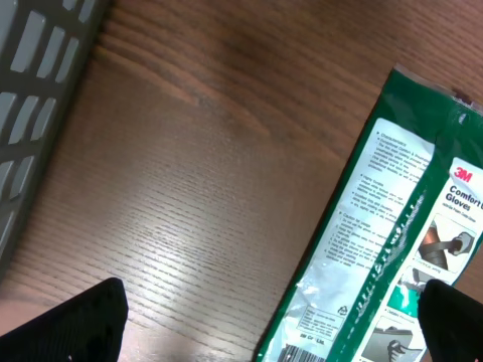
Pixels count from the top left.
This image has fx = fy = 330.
Determine whether the gray basket at (18, 40) lies to the left or right of the gripper fingers in image coordinates. Left
keeping the gripper still, which horizontal direction in the frame should the long green pack go to line up with it? Left
Taking the long green pack as the reference, is the gray basket at (18, 40) closer or farther from the camera's point of view? Closer
On screen, relative to the gray basket at (18, 40), is the long green pack up or down? Down
